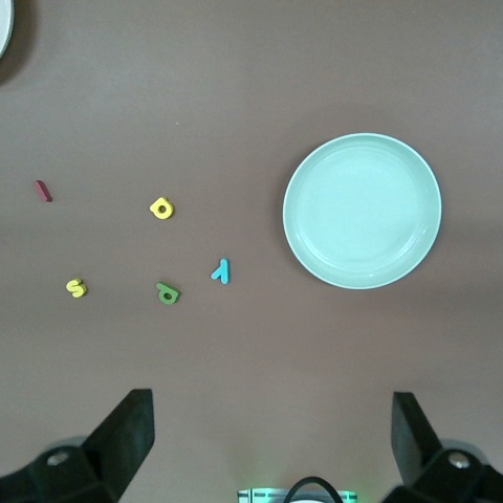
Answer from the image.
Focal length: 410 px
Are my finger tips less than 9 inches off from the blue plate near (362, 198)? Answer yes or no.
no

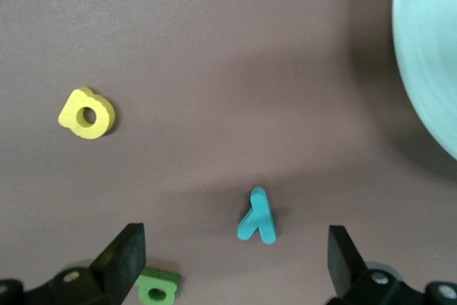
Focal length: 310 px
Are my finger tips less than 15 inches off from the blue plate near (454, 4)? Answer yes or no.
yes

